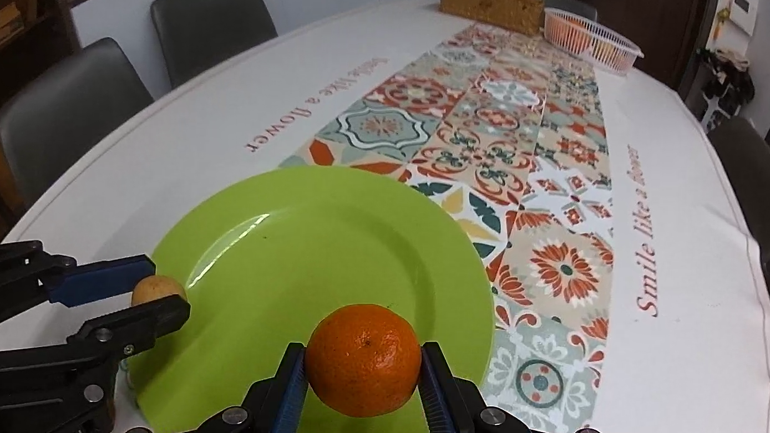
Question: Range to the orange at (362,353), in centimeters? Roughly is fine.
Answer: 11 centimeters from the camera.

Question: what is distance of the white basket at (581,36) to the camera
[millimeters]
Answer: Somewhere near 496 millimeters.

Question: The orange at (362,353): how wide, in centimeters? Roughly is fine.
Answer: 4 centimeters, roughly.

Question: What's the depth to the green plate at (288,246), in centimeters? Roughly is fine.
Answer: The green plate at (288,246) sits about 22 centimeters away.

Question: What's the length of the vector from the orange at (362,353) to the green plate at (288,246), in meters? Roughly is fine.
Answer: It's about 0.13 meters.

